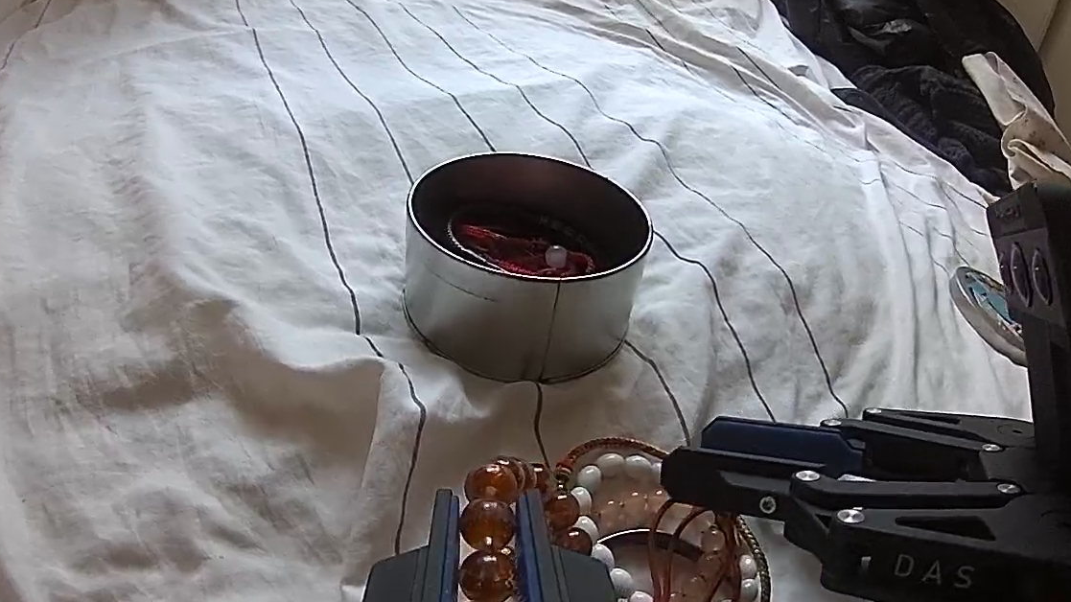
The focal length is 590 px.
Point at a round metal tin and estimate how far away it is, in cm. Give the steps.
Position in the image: (526, 312)
Edge pixels: (406, 264), (643, 273)
Apparent size = √((643 - 406)² + (273 - 264)²) = 237 px
Actual size ≈ 8.7 cm
Depth = focal length × actual size / apparent size = 590 × 8.7 / 237 = 21.7 cm
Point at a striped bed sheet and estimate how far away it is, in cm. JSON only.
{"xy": [100, 312], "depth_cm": 18.3}
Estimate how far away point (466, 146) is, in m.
0.332
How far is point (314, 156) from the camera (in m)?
0.290
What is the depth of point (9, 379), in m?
0.158
